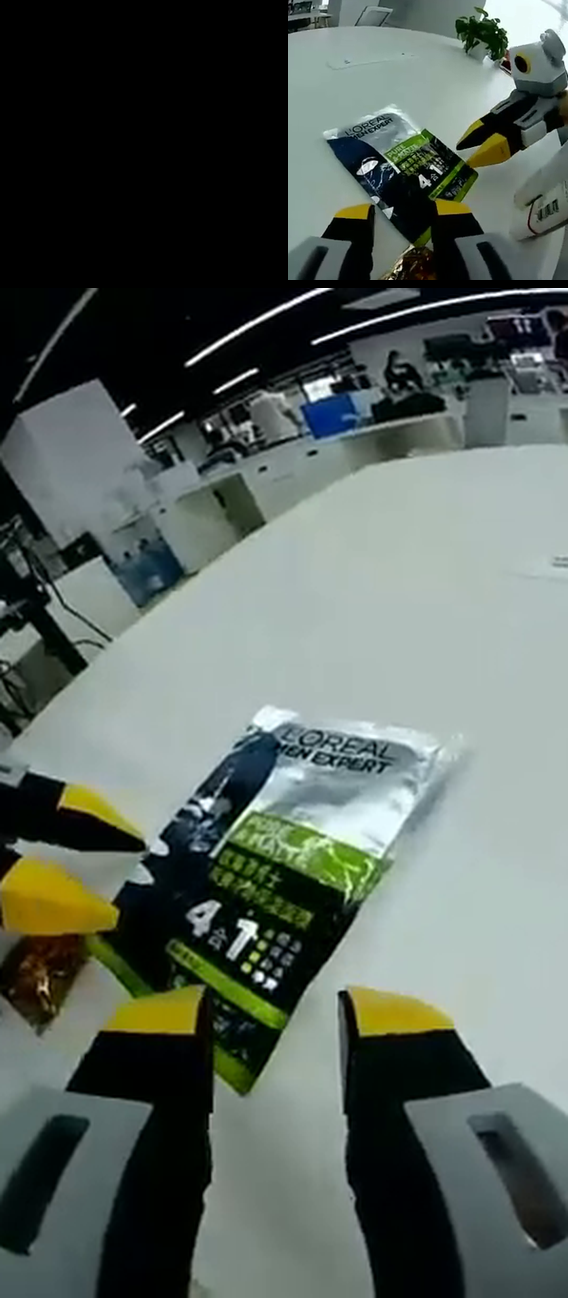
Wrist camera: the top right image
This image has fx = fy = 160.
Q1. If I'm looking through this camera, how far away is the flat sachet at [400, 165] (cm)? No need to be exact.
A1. 16 cm

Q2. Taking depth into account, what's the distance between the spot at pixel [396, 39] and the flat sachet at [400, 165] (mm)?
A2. 648 mm

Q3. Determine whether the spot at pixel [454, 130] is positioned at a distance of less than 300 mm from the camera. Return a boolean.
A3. true

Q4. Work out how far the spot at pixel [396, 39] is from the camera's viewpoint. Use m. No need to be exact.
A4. 0.59 m

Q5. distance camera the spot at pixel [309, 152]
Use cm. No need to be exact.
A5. 13 cm

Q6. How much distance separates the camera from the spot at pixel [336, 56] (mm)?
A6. 302 mm

